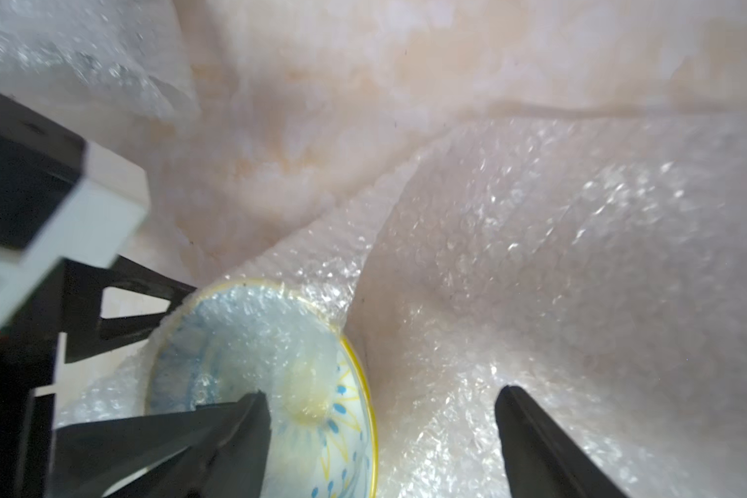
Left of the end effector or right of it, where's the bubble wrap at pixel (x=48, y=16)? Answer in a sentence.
To center on the bubble wrap at pixel (x=48, y=16), the arm must translate left.
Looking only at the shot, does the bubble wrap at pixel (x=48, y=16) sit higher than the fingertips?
Yes.
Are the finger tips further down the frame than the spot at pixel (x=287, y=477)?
No.
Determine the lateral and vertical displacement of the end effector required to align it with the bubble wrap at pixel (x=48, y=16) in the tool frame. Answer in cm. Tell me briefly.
The gripper should go 22.1 cm left and 10.4 cm up.
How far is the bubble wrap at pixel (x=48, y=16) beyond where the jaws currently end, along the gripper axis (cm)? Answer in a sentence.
Only counting the approach direction, the bubble wrap at pixel (x=48, y=16) is forward of the fingertip plane by 18.4 cm.
